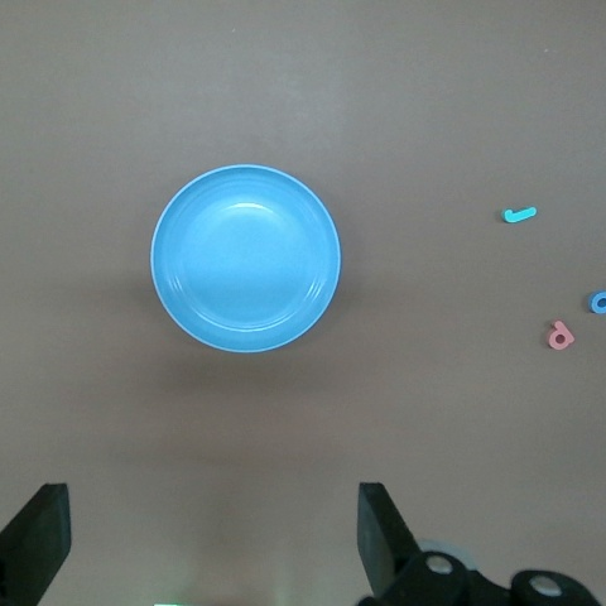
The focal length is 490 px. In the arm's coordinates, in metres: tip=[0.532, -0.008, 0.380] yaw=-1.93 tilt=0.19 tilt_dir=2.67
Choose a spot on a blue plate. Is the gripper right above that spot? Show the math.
Blue plate: at (246, 249)
Spot straight below the gripper: (244, 268)
Error right in the picture ≈ 0.003 m
Error up in the picture ≈ 0.021 m
Picture right, in the arm's axes = (cos(yaw), sin(yaw)) = (cos(-1.93), sin(-1.93)) = (-0.352, -0.936)
Picture up, in the arm's axes = (-sin(yaw), cos(yaw)) = (0.936, -0.352)
Move = error right × picture right + error up × picture up = 0.003 × (-0.352, -0.936) + 0.021 × (0.936, -0.352) = (0.019, -0.010) m
Goal = tip + move = (0.532, -0.008) + (0.019, -0.010) = (0.551, -0.018) m
Length of the move = √(0.019² + (-0.010)²) = 0.021 m
Lined up (within 0.02 m)? 0.021 ≥ 0.02, so no
